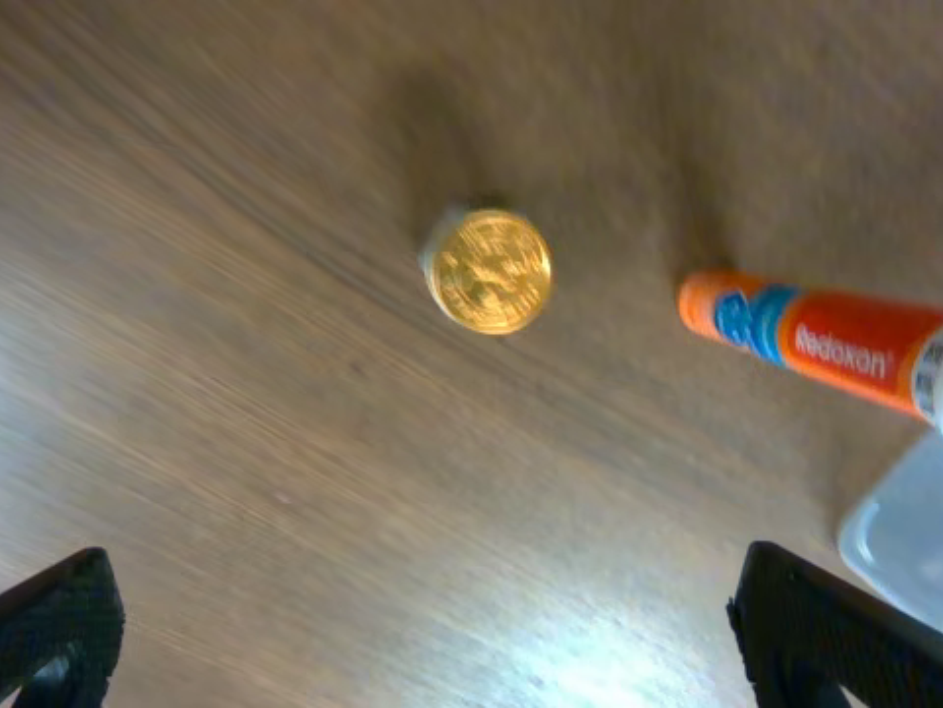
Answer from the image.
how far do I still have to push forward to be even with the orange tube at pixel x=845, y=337 The orange tube at pixel x=845, y=337: 81 millimetres.
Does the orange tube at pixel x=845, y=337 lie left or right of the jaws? right
